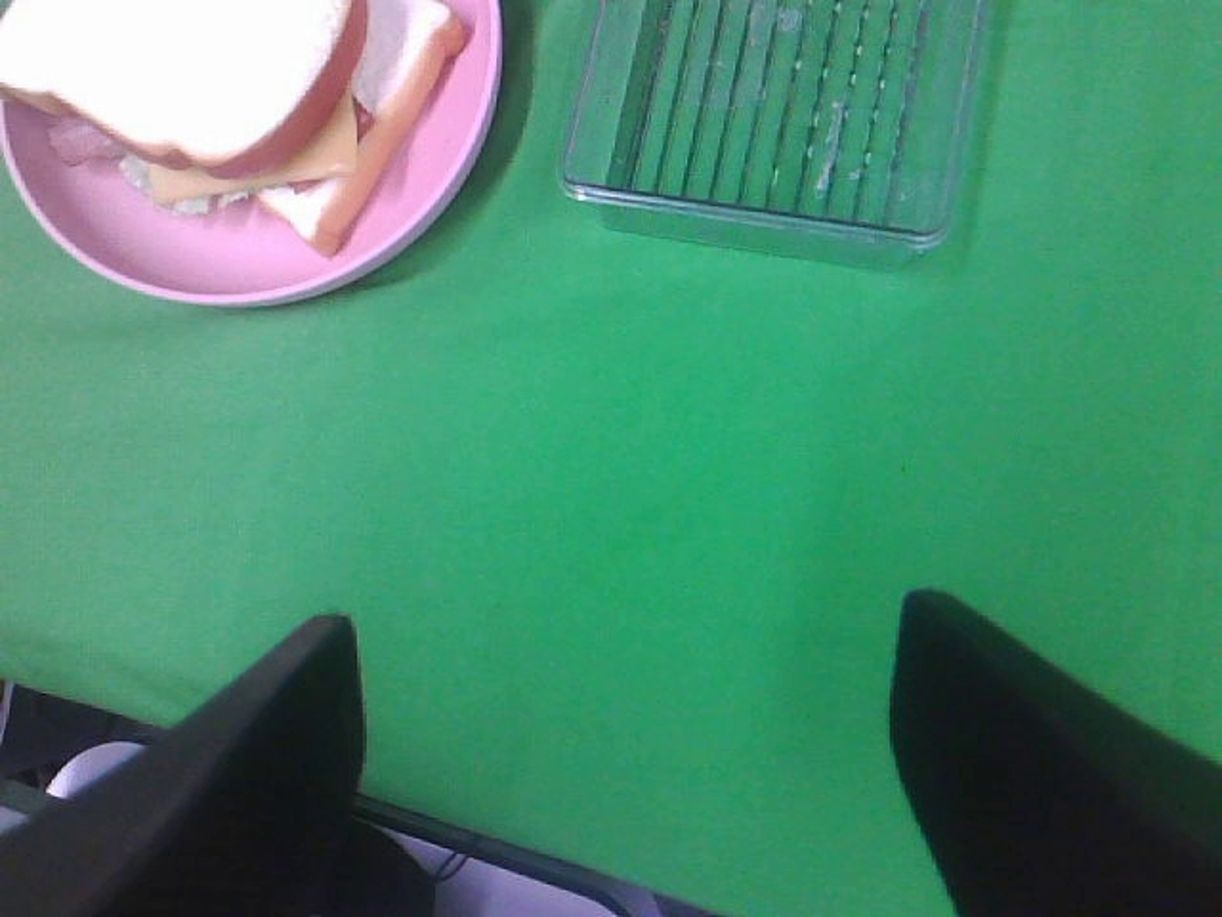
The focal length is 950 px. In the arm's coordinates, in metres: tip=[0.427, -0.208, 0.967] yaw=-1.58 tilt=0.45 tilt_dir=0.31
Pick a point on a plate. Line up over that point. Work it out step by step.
Plate: pixel (235, 256)
Going straight down, the gripper lands at: (693, 550)
Offset right in the picture ≈ -0.184 m
Offset up in the picture ≈ 0.116 m
Picture right, in the arm's axes = (cos(yaw), sin(yaw)) = (cos(-1.58), sin(-1.58)) = (-0.009, -1.000)
Picture up, in the arm's axes = (-sin(yaw), cos(yaw)) = (1.000, -0.009)
Move = offset right × picture right + offset up × picture up = -0.184 × (-0.009, -1.000) + 0.116 × (1.000, -0.009) = (0.118, 0.183) m
Target = tip + move = (0.427, -0.208) + (0.118, 0.183) = (0.545, -0.025) m
Distance to move = √(0.118² + 0.183²) = 0.218 m
Already lined up (within 0.02 m)? 0.218 ≥ 0.02, so no
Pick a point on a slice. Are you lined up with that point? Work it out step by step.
Slice: pixel (417, 37)
Going straight down, the gripper lands at: (693, 550)
Offset right in the picture ≈ -0.107 m
Offset up in the picture ≈ 0.199 m
Picture right, in the arm's axes = (cos(yaw), sin(yaw)) = (cos(-1.58), sin(-1.58)) = (-0.009, -1.000)
Picture up, in the arm's axes = (-sin(yaw), cos(yaw)) = (1.000, -0.009)
Move = offset right × picture right + offset up × picture up = -0.107 × (-0.009, -1.000) + 0.199 × (1.000, -0.009) = (0.200, 0.105) m
Target = tip + move = (0.427, -0.208) + (0.200, 0.105) = (0.627, -0.103) m
Distance to move = √(0.200² + 0.105²) = 0.226 m
Lined up (within 0.02 m)? 0.226 ≥ 0.02, so no
